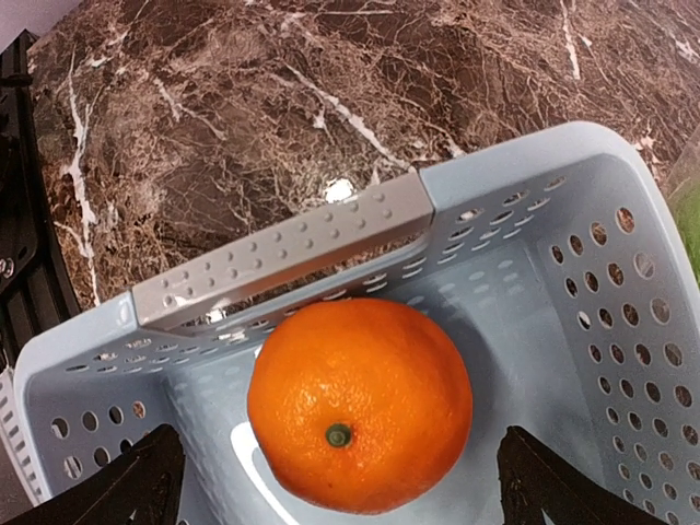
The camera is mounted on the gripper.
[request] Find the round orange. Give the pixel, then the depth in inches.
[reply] (360, 404), 3.6 in
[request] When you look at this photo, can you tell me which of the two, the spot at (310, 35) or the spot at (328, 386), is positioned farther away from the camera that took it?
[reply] the spot at (310, 35)
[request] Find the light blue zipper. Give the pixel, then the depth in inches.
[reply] I can't see the light blue zipper here.
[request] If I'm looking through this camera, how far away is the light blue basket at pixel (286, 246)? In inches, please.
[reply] 3.3 in
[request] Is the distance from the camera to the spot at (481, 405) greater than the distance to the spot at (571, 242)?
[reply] yes
